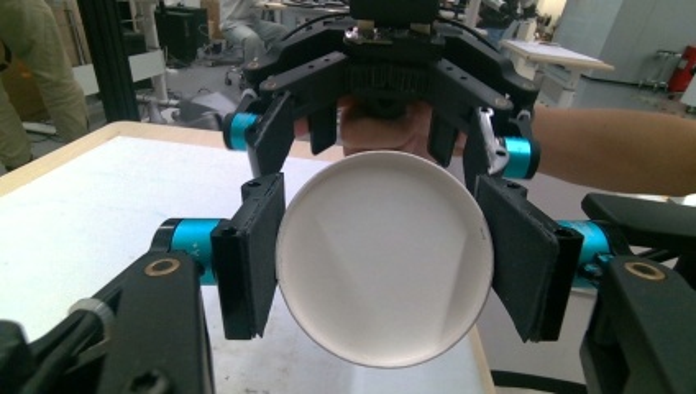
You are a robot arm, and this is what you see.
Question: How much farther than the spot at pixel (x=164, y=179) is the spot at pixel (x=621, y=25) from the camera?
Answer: approx. 3.4 meters

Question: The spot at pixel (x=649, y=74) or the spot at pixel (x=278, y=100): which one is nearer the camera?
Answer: the spot at pixel (x=278, y=100)

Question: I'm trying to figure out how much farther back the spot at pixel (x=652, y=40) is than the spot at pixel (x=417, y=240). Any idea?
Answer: approx. 3.9 meters

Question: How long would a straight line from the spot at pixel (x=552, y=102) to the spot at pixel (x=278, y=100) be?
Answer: approx. 3.3 meters

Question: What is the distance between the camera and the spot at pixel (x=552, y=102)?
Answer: approx. 2.9 meters

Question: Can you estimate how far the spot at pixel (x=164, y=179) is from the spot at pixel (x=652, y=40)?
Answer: approx. 5.3 meters

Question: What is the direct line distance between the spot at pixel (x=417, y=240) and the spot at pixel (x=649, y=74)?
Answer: approx. 5.5 meters

